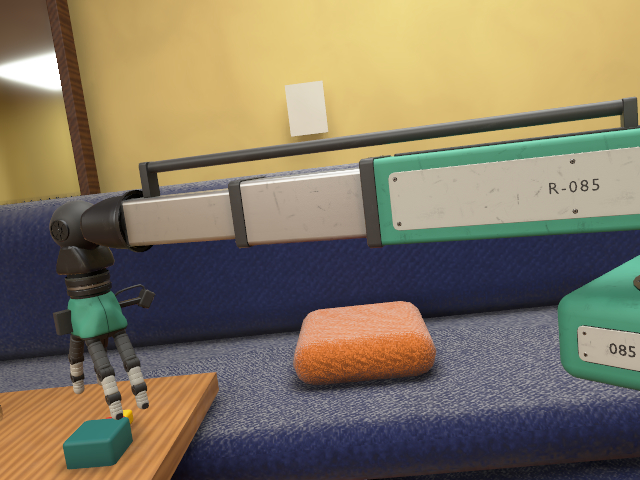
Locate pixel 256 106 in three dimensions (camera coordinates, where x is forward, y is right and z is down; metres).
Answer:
(2.289, -0.258, -0.543)

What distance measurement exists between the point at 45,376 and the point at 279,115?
1.28 meters

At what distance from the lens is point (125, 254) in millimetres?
1912

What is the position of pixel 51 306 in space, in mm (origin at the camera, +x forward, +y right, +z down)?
(1953, -932, 231)

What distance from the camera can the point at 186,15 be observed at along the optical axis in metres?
2.25

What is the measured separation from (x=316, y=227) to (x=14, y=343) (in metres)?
1.78

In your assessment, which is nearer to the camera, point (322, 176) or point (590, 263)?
point (322, 176)

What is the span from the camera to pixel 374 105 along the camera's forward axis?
226.6 centimetres

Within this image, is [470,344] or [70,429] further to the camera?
[470,344]

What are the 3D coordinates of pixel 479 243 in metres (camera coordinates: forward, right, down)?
(1.848, 0.524, 0.012)

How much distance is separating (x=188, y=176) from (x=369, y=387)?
1299 mm

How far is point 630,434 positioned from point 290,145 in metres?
1.01

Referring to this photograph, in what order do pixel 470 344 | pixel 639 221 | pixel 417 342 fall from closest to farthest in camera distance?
1. pixel 639 221
2. pixel 417 342
3. pixel 470 344

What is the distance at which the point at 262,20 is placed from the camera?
88.10 inches

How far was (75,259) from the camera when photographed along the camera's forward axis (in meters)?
0.76

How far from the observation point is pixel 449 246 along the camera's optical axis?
185.5 centimetres

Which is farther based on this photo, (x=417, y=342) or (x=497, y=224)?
(x=417, y=342)

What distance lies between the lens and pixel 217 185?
1.95m

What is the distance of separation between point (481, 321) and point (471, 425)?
675 millimetres

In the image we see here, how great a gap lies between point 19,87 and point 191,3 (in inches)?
29.72

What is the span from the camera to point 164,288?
6.310 feet

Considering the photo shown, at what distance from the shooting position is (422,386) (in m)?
1.41

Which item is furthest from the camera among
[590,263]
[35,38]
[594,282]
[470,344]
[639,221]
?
[35,38]
